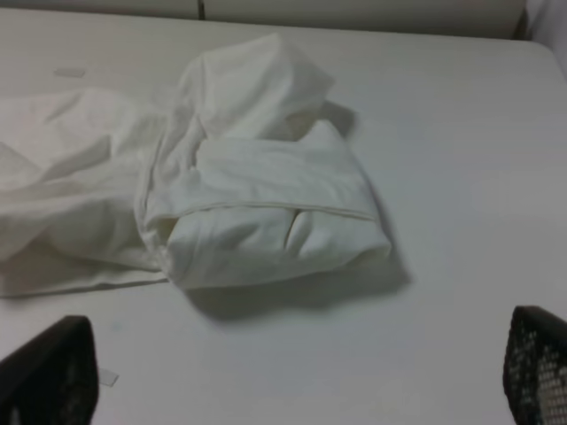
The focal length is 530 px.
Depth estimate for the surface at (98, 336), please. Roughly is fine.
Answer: Close to 39 centimetres.
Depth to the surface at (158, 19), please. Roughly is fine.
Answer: Somewhere near 67 centimetres.
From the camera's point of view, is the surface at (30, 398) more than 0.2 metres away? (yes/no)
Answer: no
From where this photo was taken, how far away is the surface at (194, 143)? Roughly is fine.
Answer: The depth is 47 centimetres.
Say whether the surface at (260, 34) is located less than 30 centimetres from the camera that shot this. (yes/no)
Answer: no
